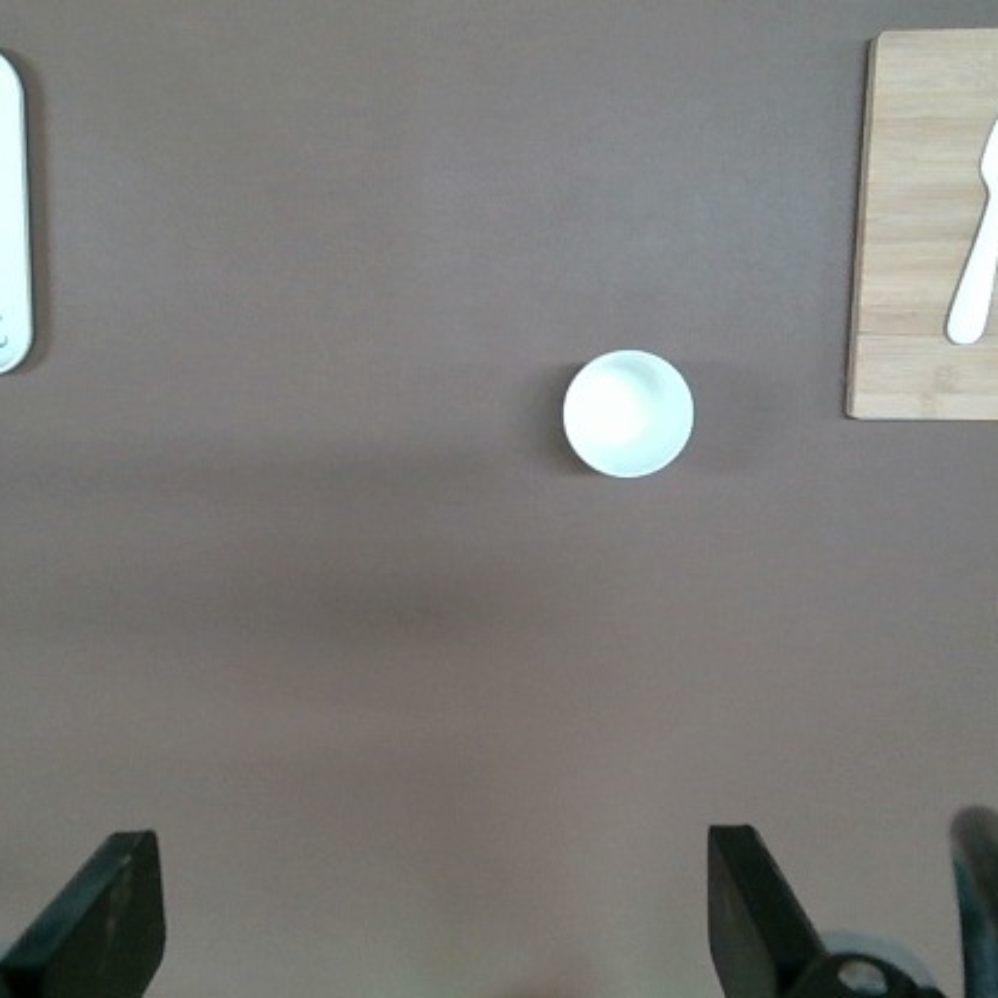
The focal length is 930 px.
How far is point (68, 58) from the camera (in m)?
0.62
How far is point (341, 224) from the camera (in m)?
0.63
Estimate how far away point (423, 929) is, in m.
0.72
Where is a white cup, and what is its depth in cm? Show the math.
Location: (624, 401)
Opposite edges: (628, 351), (628, 476)
Span in pixels = 476 − 351 = 125 px
Actual span ≈ 7.6 cm
Depth = focal length × actual span ÷ span in pixels = 930 × 7.6 ÷ 125 = 56.5 cm
